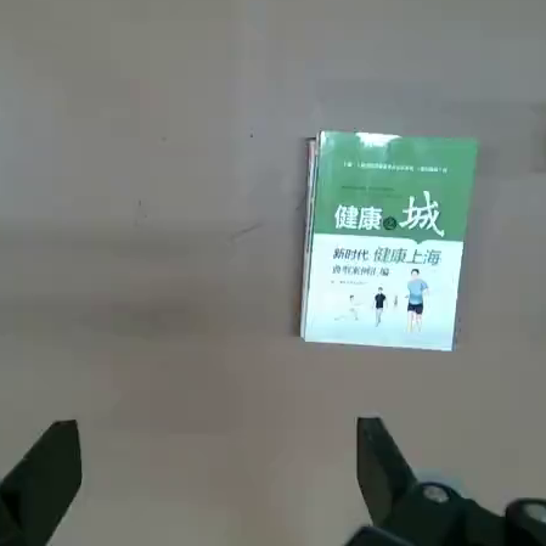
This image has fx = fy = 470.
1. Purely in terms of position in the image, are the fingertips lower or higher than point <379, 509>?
higher
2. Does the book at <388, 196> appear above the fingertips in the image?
yes
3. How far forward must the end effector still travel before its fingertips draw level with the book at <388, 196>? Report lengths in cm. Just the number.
38.0
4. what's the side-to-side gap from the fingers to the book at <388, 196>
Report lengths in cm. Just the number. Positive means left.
-16.3
